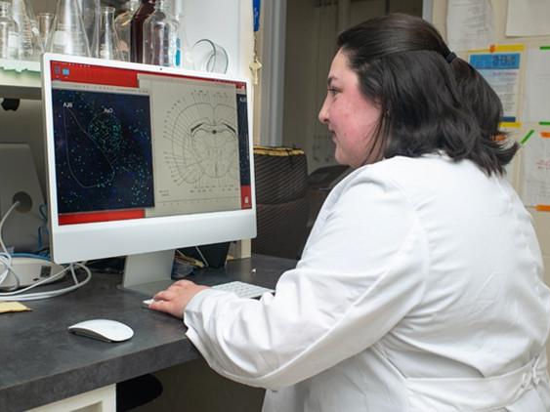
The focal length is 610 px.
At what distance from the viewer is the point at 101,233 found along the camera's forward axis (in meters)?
1.18

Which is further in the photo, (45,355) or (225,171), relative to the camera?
(225,171)

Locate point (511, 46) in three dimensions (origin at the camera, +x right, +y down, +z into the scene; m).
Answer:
(0.87, -0.59, 2.23)

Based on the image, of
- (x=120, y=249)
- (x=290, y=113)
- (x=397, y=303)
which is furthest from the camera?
(x=290, y=113)

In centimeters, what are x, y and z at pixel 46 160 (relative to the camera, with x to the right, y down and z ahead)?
(-41, -8, 110)

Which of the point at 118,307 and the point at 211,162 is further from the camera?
the point at 211,162

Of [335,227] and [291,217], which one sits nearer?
[335,227]

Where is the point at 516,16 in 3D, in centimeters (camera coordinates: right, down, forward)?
(88, -69, 220)

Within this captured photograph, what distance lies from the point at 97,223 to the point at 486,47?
1.72 metres

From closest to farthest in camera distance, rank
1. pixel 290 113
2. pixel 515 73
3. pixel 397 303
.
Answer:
pixel 397 303
pixel 515 73
pixel 290 113

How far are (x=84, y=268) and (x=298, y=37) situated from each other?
406 centimetres

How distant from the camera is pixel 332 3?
4.98m

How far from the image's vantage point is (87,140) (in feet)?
3.83

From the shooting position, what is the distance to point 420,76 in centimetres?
101

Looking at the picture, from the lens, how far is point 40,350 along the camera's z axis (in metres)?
0.92

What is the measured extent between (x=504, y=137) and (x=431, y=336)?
0.51 meters

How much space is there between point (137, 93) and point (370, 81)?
0.50 meters

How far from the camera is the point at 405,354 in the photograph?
0.92m

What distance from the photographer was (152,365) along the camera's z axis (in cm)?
95

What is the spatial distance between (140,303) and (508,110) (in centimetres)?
165

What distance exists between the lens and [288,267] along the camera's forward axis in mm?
1607

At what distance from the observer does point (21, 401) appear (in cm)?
79

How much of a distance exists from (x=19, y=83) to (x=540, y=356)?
112cm
